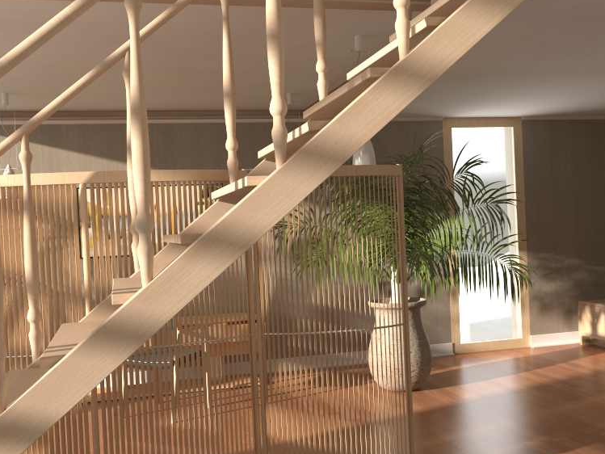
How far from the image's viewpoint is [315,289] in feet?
22.7

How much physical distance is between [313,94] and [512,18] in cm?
253

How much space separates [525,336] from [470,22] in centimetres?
572

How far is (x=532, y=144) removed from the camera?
7515mm

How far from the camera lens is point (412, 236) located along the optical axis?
5.79 meters

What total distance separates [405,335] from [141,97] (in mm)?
1957

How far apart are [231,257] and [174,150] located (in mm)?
4627

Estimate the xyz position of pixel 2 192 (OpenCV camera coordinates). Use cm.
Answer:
(-128, -15, 306)

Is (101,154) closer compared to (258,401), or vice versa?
(258,401)

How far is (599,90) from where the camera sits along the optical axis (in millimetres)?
6071

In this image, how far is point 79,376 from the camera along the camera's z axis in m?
2.02

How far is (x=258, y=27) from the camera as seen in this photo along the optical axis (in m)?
4.00

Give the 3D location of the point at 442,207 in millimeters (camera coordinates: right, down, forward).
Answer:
(1090, -154, 5596)

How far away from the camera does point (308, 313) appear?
3354 millimetres

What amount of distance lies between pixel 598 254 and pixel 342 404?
3817mm

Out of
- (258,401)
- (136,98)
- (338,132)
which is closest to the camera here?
(136,98)

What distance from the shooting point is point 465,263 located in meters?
5.84

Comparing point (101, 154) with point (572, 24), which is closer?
point (572, 24)

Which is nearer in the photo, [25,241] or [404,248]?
[25,241]

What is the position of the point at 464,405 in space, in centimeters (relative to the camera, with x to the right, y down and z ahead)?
(118, 131, 522)

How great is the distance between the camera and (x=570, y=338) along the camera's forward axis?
7.59 metres

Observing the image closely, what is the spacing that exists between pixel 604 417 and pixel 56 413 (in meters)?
3.94

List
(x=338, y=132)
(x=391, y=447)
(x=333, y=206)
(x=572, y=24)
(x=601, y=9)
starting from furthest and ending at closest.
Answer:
1. (x=333, y=206)
2. (x=391, y=447)
3. (x=572, y=24)
4. (x=601, y=9)
5. (x=338, y=132)
